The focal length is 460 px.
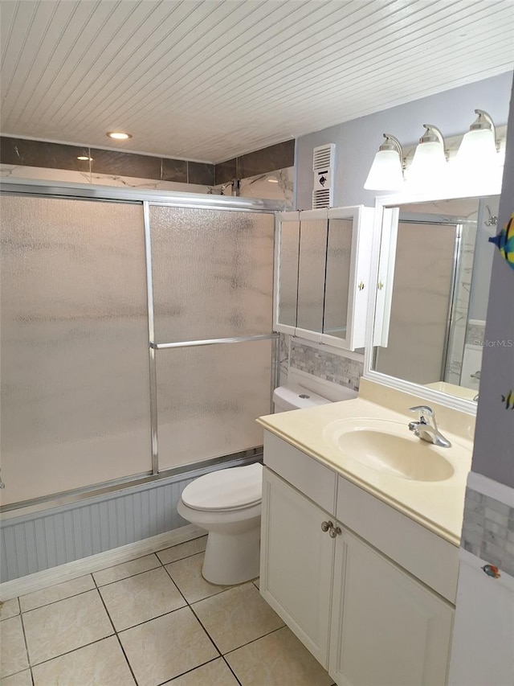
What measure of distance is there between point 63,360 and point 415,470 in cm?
148

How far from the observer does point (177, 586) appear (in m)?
2.09

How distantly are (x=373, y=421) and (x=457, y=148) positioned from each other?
100cm

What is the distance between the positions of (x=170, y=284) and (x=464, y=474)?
1.47 metres

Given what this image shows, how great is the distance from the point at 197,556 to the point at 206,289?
1324mm

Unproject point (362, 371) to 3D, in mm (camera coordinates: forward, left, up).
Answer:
(2045, -467, -124)

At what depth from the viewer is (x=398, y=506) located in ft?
3.90

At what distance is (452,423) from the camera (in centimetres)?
165

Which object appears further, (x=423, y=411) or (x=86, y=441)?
(x=86, y=441)

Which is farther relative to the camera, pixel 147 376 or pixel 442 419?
pixel 147 376

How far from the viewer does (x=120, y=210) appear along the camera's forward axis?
201 centimetres

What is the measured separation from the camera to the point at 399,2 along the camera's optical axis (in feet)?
3.50

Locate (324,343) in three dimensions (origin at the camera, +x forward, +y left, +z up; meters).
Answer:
(2.09, -0.31, 0.00)

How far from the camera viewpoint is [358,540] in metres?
1.35

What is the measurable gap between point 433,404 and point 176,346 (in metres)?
1.19

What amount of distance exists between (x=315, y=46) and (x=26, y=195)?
121cm

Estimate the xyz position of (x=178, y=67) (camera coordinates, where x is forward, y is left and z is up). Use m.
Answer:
(1.46, 0.25, 0.87)

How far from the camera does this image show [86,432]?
2.09m

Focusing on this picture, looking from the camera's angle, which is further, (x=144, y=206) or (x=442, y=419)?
(x=144, y=206)

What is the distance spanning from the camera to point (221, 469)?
2516mm

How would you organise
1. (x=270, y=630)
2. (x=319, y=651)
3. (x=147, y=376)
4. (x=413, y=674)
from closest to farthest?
(x=413, y=674), (x=319, y=651), (x=270, y=630), (x=147, y=376)

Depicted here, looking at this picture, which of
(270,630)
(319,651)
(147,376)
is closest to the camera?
(319,651)

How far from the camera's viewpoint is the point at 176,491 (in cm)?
239
